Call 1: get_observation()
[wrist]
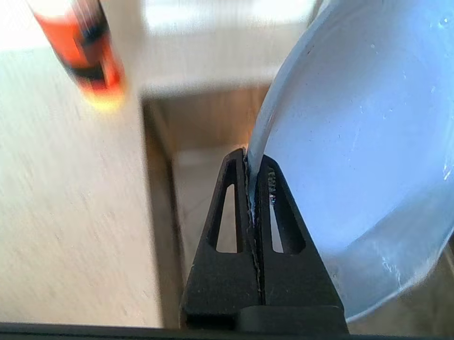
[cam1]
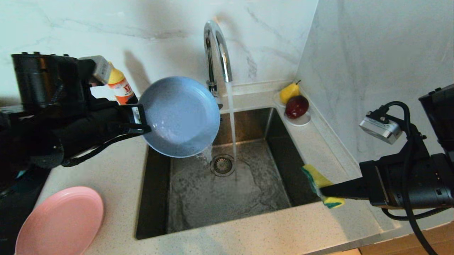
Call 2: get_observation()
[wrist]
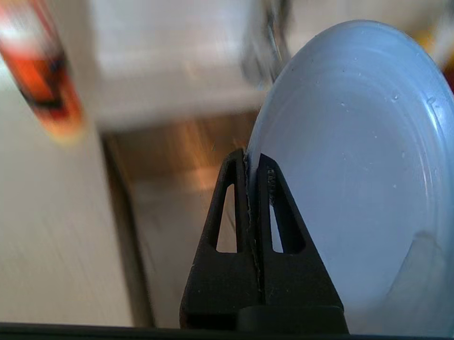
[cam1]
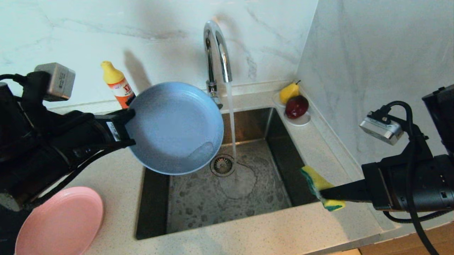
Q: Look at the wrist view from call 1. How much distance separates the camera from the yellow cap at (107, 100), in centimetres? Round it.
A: 37 centimetres
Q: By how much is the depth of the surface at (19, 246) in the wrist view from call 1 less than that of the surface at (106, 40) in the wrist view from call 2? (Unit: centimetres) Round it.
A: 14 centimetres
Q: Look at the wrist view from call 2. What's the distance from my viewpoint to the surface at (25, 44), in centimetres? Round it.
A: 28 centimetres
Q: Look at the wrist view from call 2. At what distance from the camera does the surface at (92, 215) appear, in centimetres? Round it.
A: 36 centimetres
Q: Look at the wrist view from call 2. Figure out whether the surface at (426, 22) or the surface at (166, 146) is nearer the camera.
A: The surface at (166, 146)
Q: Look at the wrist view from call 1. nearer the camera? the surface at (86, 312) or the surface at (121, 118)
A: The surface at (86, 312)
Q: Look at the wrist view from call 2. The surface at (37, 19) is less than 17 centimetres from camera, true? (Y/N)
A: N
